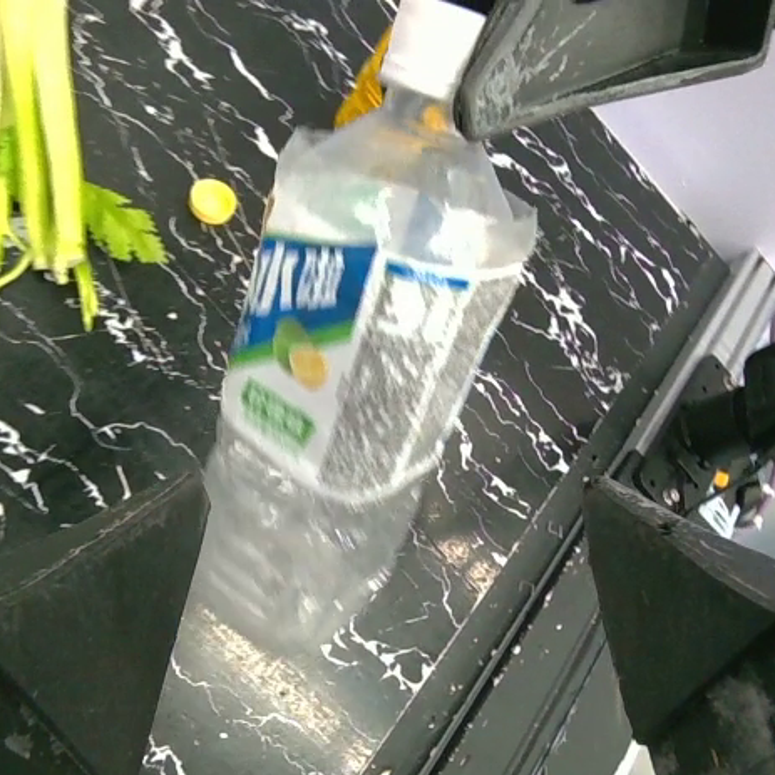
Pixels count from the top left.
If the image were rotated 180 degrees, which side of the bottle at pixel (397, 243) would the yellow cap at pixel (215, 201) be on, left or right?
Right.
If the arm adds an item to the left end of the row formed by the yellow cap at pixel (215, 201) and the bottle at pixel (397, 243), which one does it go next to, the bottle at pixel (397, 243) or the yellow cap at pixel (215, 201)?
The yellow cap.
